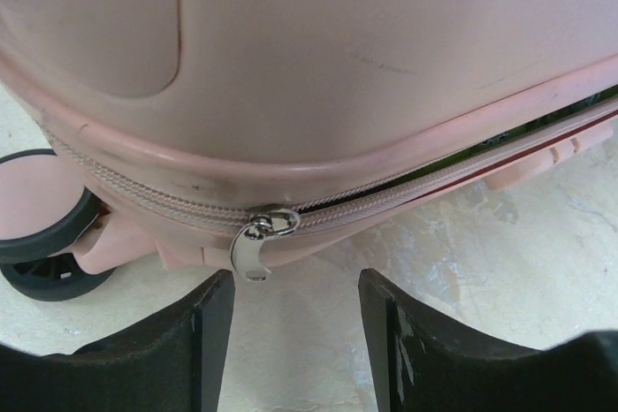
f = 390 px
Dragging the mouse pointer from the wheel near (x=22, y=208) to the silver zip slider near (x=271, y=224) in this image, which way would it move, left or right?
right

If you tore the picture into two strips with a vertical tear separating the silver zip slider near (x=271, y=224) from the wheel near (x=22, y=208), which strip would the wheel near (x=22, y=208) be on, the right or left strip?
left

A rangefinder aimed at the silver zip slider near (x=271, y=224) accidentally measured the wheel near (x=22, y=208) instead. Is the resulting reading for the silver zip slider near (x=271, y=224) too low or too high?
too high

